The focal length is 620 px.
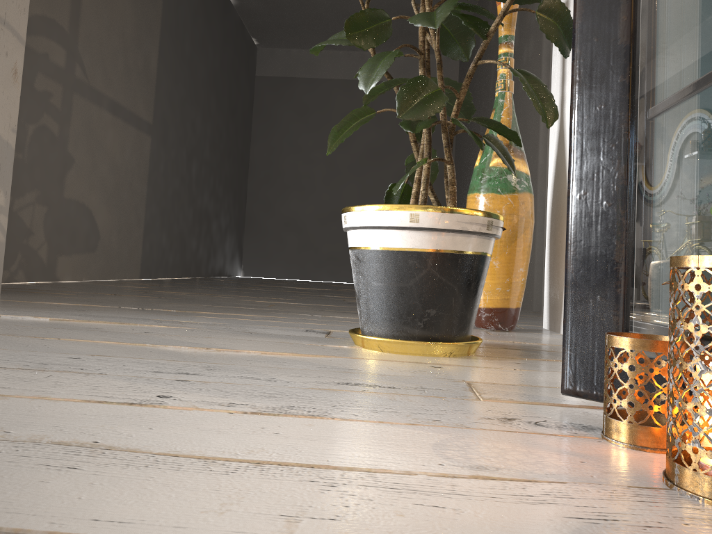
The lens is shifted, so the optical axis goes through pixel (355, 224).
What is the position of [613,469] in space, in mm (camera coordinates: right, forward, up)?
(225, 538, -214)

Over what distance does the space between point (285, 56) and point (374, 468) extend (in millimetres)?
7968

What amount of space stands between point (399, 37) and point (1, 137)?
5.89 meters

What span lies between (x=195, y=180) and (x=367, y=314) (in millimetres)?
4784

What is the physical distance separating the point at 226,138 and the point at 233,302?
4.49m

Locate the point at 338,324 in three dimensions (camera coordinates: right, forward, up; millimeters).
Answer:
(-52, 1798, -291)

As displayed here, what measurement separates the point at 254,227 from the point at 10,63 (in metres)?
5.71

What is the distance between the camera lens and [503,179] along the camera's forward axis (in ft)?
6.16

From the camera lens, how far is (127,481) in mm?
440

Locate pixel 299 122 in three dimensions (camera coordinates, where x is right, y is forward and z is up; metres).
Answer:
(-0.73, 7.97, 1.33)

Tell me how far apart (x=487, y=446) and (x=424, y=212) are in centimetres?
65

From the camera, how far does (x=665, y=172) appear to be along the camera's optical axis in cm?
76

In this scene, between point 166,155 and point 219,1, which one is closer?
point 166,155

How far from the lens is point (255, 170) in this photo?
7942 millimetres

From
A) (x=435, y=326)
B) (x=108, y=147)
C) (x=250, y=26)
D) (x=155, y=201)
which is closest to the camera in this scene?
(x=435, y=326)

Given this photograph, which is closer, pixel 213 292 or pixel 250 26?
pixel 213 292

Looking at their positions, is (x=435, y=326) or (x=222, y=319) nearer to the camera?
(x=435, y=326)

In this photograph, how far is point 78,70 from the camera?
11.6ft

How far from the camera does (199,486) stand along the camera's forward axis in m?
0.44

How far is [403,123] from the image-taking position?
1.32 meters

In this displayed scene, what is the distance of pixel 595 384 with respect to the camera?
31.1 inches

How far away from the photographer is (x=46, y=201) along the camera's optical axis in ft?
10.8

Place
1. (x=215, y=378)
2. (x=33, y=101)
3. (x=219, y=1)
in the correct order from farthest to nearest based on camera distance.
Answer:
(x=219, y=1) → (x=33, y=101) → (x=215, y=378)
